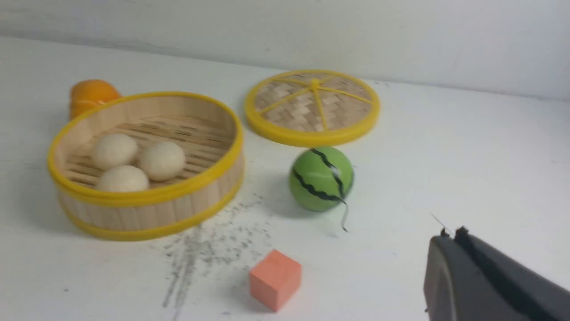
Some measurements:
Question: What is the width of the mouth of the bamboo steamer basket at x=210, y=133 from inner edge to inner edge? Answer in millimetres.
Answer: Around 213 mm

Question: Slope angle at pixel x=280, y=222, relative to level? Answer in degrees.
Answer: Around 0°

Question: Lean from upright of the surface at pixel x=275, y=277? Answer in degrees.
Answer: Around 88°

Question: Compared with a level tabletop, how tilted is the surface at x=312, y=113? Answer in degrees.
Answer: Around 13°

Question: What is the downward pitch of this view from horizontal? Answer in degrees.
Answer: Around 37°

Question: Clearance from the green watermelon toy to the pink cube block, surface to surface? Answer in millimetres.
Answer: Around 80 mm

